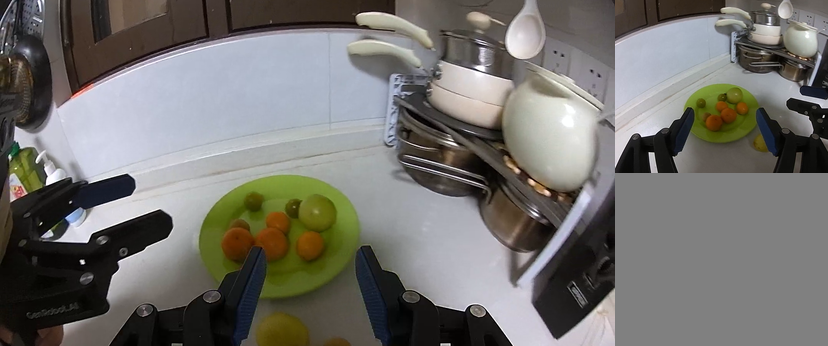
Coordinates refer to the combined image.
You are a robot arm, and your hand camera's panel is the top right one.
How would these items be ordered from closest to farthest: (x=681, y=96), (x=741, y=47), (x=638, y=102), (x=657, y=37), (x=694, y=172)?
1. (x=694, y=172)
2. (x=657, y=37)
3. (x=638, y=102)
4. (x=681, y=96)
5. (x=741, y=47)

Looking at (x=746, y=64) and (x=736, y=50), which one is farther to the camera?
(x=736, y=50)

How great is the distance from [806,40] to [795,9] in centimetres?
25.9

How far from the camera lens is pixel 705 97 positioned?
36.7cm

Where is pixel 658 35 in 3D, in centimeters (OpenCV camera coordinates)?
(-19.8, -15.5, 27.3)

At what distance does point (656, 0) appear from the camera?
0.818 ft

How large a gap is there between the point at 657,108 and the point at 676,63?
0.582ft

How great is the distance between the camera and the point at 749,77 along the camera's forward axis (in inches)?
18.55

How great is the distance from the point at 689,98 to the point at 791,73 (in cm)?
43.1

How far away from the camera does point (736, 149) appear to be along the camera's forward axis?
0.760ft

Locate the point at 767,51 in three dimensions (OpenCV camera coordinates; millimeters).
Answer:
(189, -143, 410)

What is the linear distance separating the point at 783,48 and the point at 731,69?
10.53 inches

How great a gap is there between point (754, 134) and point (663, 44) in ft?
1.24

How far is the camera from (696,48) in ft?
1.34

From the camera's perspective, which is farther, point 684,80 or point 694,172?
point 684,80

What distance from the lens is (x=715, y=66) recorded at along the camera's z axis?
0.51 m

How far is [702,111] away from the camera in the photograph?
1.073 feet

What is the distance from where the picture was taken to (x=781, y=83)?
426mm

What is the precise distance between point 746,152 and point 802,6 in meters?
0.66

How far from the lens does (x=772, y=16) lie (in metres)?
0.35

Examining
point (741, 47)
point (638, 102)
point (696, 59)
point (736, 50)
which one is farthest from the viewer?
point (736, 50)

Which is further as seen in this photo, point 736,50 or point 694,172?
point 736,50

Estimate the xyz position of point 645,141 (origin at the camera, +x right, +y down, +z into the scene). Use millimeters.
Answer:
(-62, 45, 66)
